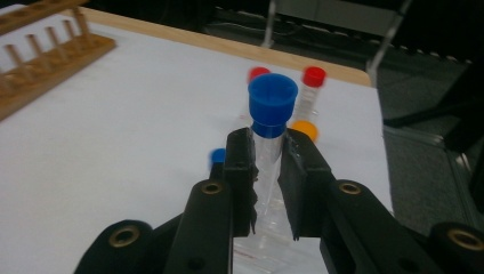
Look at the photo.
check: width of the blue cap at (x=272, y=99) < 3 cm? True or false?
true
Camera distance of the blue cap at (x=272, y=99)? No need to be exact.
about 8 cm
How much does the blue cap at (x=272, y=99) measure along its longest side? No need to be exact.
about 2 cm
